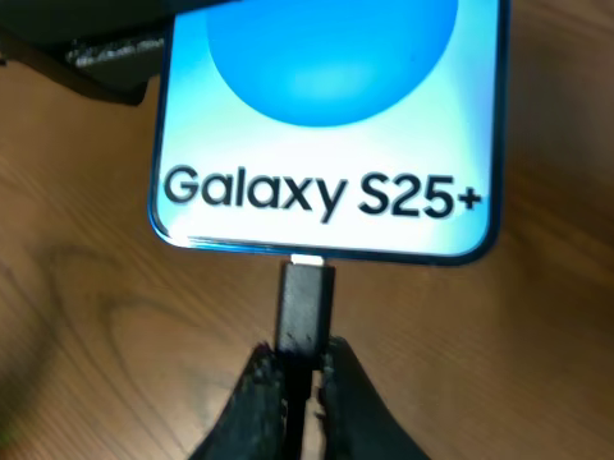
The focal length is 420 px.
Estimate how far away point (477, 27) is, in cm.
7.8
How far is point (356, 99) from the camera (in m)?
0.08
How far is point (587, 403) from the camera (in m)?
0.26
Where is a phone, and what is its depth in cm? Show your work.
Position in the image: (328, 155)
Edge pixels: (157, 118), (502, 133)
Apparent size = √((502 - 157)² + (133 - 118)²) = 345 px
True size ≈ 6.9 cm
Distance = focal length · true size / apparent size = 420 · 6.9 / 345 = 8.4 cm
